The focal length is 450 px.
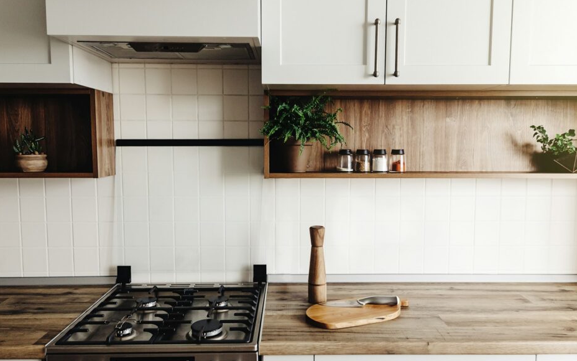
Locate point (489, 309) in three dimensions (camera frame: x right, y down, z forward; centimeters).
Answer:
(78, 51, 175)

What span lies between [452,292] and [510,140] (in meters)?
0.74

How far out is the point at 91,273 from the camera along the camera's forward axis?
2.08 m

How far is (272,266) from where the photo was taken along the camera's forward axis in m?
2.08

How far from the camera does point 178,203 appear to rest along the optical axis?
81.0 inches

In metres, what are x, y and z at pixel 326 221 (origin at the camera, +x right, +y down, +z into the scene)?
(0.17, 0.19, 2.07)

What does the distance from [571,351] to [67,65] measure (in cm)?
200

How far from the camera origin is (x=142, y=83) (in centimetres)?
202

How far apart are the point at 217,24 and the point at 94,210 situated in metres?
1.07

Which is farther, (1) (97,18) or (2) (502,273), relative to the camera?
(2) (502,273)

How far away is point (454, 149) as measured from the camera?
2.05 metres

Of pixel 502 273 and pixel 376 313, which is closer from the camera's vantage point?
pixel 376 313

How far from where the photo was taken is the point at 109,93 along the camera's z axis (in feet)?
6.52

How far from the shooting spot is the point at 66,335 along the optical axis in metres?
1.49

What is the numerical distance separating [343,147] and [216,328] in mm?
968

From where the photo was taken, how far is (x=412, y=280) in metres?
2.09

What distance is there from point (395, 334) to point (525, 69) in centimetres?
108

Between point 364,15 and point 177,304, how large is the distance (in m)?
1.33

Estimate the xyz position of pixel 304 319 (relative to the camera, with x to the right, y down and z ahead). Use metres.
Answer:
(0.06, 0.51, 1.64)

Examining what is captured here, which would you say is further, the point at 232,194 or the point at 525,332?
the point at 232,194

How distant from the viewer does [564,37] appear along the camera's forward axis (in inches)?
65.9
